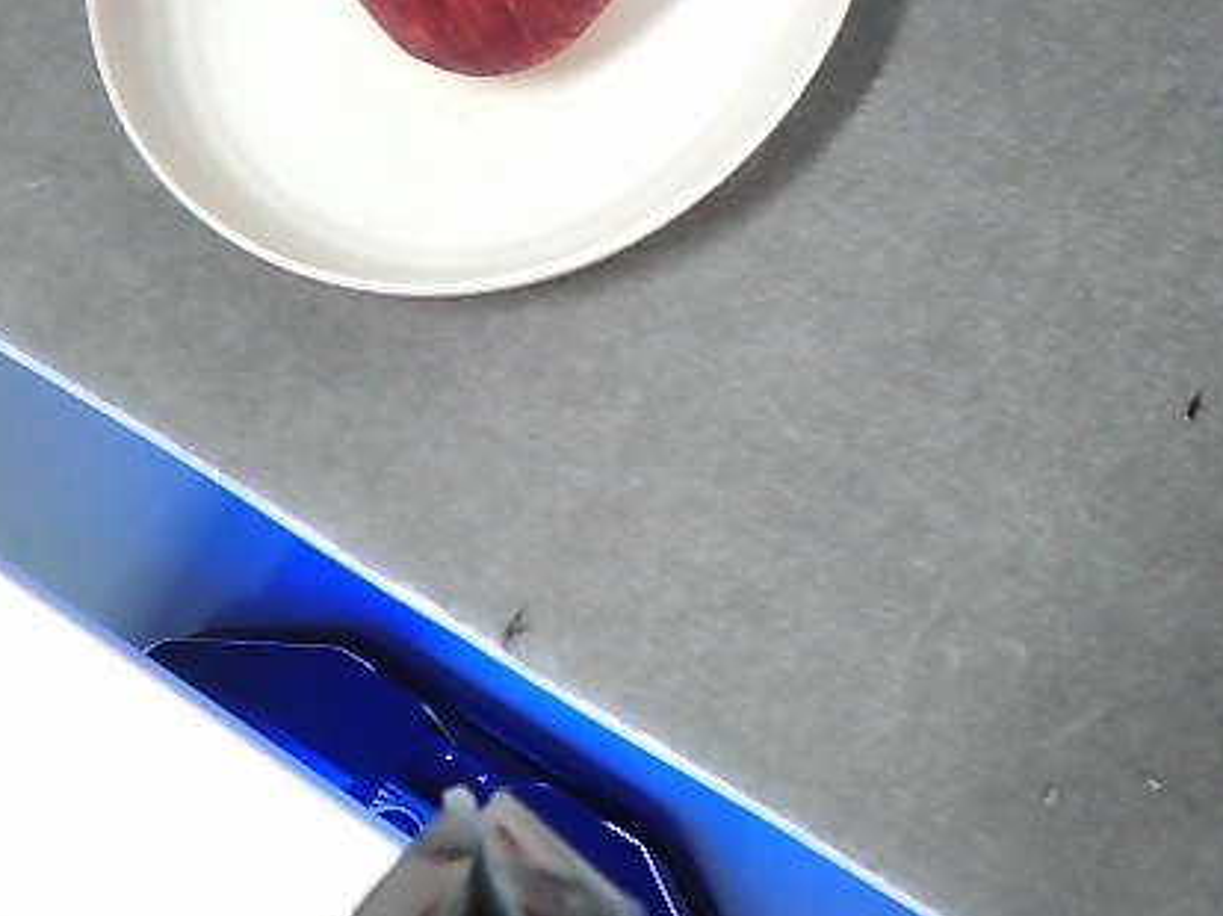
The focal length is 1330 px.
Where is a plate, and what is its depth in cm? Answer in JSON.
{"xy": [370, 169], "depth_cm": 35.6}
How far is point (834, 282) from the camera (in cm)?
32.9
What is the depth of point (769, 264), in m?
0.333
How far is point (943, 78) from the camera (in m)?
0.330
